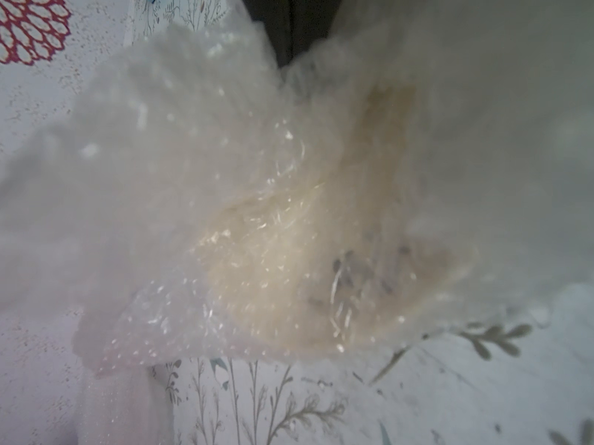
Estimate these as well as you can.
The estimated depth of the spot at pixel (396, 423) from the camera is 7.8cm.
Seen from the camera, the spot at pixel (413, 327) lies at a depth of 7.5cm.
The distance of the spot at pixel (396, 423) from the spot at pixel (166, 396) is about 20.7cm.
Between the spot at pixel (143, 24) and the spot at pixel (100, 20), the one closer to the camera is the spot at pixel (143, 24).
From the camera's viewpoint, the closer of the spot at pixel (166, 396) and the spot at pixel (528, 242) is the spot at pixel (528, 242).
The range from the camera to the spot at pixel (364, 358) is 8.6cm.
